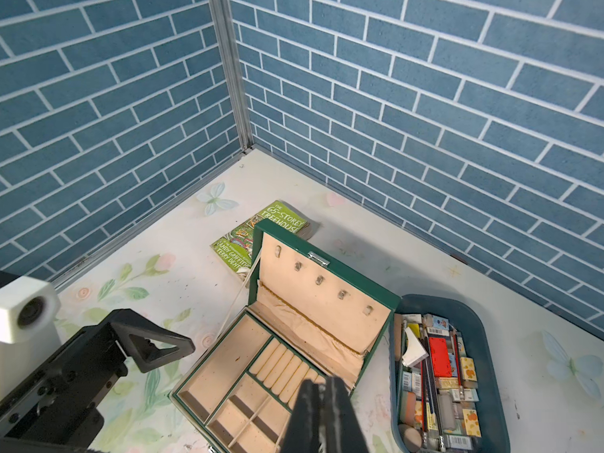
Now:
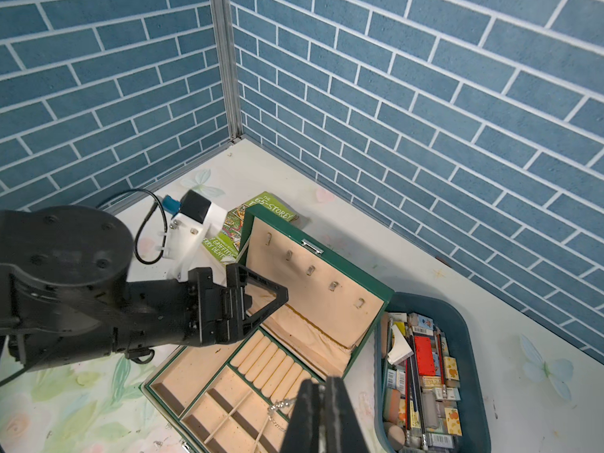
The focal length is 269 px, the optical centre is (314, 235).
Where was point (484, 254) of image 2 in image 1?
[500, 250]
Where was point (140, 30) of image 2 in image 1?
[150, 59]
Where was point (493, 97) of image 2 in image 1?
[498, 92]
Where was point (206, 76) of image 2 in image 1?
[214, 93]
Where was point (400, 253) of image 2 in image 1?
[413, 252]
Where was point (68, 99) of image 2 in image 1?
[91, 131]
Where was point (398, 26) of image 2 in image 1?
[396, 29]
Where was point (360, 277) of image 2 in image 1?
[366, 286]
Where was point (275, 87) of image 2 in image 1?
[281, 97]
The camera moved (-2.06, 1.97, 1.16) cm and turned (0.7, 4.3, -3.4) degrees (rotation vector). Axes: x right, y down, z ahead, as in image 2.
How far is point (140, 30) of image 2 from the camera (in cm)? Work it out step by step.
Match in image 1: (150, 59)
Lens distortion: small, but non-square pixels can throw off triangulation
Estimated depth ≈ 53.2 cm
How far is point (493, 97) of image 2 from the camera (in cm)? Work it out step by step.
Match in image 1: (498, 92)
Lens distortion: small, but non-square pixels can throw off triangulation
Estimated depth ≈ 42.9 cm
